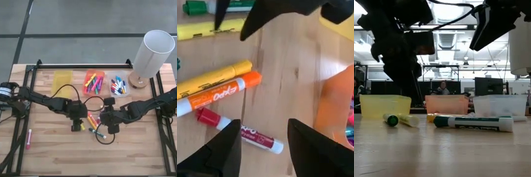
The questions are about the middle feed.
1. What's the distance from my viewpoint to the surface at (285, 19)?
About 33.2 cm from the camera.
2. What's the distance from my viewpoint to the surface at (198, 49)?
About 25.0 cm from the camera.
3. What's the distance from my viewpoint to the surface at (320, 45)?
About 35.9 cm from the camera.
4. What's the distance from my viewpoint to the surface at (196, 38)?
About 25.2 cm from the camera.
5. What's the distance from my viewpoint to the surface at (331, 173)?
About 6.7 cm from the camera.
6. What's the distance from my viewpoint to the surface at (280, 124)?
About 28.8 cm from the camera.
